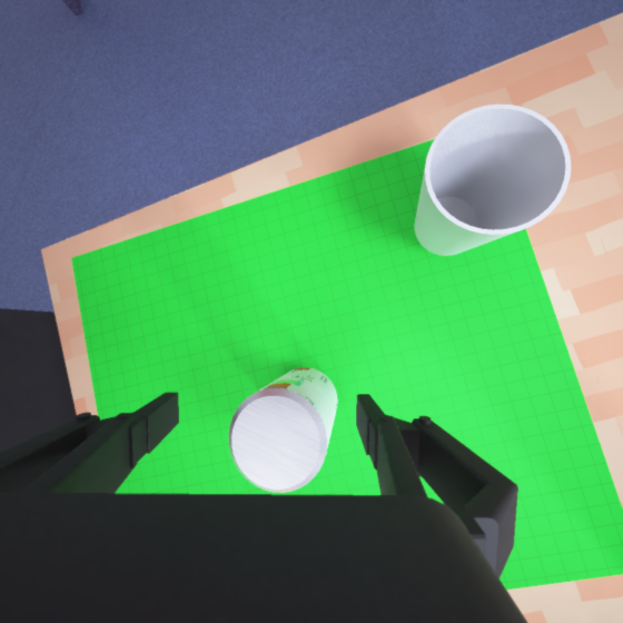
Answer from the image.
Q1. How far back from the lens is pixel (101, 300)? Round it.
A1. approximately 0.35 metres

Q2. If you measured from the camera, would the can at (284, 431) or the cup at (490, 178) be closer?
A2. the can

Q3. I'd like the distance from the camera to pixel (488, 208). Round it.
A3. approximately 0.27 metres

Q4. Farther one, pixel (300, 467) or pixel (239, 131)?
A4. pixel (239, 131)

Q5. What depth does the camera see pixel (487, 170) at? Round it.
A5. approximately 0.25 metres

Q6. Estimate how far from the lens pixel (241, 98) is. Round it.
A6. approximately 1.15 metres

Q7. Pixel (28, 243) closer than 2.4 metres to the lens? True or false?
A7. true

